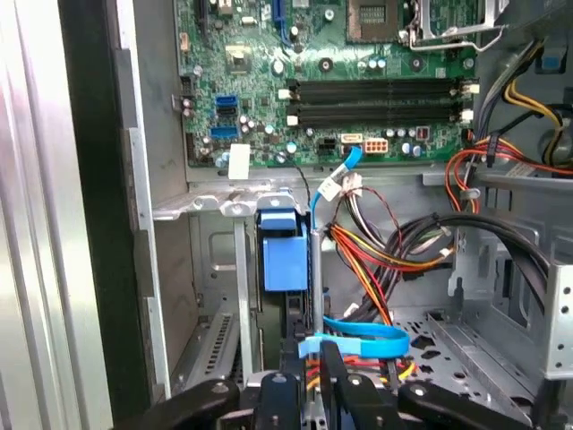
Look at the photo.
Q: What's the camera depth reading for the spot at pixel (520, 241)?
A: 22.5 cm
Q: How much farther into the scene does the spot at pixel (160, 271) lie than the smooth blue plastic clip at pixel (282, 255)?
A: 6.8 cm
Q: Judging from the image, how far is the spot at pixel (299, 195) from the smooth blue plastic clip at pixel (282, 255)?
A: 15.0 cm
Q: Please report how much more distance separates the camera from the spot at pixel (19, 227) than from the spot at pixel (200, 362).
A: 8.3 cm
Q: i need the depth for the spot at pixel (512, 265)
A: 32.1 cm
